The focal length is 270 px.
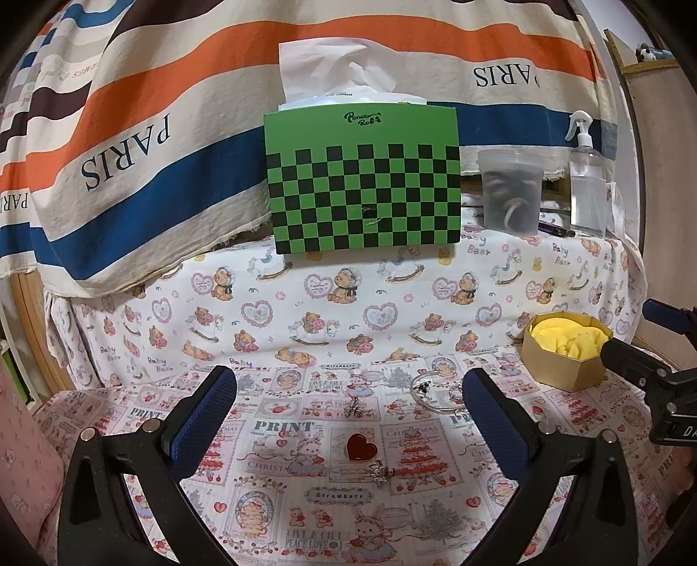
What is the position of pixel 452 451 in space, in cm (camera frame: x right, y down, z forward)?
(8.3, 12.7, 17.1)

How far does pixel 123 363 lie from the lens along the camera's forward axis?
31.4 cm

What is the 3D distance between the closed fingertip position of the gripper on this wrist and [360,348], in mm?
173

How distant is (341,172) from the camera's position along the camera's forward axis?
0.209m

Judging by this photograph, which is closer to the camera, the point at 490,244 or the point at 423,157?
the point at 423,157

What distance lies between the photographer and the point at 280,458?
17.5 cm

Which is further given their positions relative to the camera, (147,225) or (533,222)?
(533,222)

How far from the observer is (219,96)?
0.197 m

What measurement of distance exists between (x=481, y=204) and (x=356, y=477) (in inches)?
14.83

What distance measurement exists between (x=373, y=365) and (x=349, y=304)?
0.078m

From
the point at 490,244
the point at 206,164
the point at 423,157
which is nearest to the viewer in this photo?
the point at 423,157

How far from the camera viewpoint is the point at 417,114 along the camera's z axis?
189mm

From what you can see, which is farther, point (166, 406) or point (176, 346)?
point (176, 346)

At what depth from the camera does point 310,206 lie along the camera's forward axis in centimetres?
22.0

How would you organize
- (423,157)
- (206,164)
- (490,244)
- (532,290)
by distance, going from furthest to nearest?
(532,290), (490,244), (206,164), (423,157)

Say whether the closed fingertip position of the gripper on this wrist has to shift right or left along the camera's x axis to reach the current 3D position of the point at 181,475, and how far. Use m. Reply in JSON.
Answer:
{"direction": "left", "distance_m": 0.049}

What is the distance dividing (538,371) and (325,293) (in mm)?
250

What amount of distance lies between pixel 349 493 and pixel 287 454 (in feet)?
0.195

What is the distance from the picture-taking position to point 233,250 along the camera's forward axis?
266mm

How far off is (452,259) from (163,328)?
1.147 ft

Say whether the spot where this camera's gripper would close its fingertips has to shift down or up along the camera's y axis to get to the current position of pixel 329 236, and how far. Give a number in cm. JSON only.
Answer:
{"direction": "up", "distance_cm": 8.2}

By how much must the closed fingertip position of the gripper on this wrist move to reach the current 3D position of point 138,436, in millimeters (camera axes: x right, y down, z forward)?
(-64, 10, -76)

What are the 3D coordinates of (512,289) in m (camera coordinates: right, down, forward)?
(0.199, -0.002, 0.276)

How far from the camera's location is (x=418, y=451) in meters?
0.178

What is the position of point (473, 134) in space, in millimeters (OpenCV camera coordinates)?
(183, -225, 306)

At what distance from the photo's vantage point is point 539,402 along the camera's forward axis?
196 mm

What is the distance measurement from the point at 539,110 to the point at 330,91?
298 millimetres
